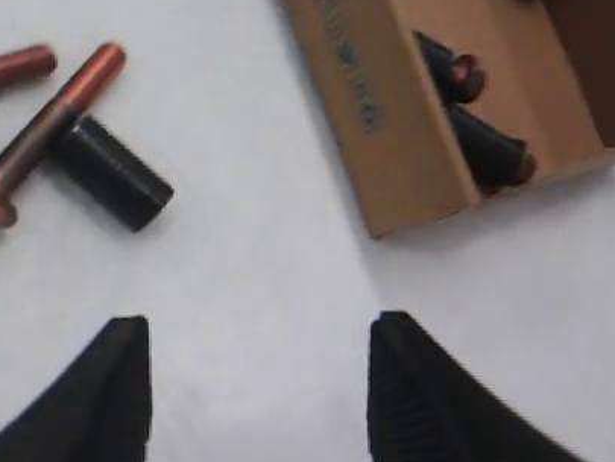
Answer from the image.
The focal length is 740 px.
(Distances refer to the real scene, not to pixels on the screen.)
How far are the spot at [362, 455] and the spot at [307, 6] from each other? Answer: About 14.1 centimeters apart.
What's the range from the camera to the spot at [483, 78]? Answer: The spot at [483, 78] sits about 27.9 centimeters away.
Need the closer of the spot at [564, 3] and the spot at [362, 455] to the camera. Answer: The spot at [362, 455].
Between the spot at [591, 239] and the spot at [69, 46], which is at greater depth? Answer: The spot at [591, 239] lies farther out.
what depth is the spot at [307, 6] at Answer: 24.0 centimeters from the camera.
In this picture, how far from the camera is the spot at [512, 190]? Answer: Its depth is about 27.1 centimeters.
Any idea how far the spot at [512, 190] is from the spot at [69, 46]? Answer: Looks like 15.9 centimeters.
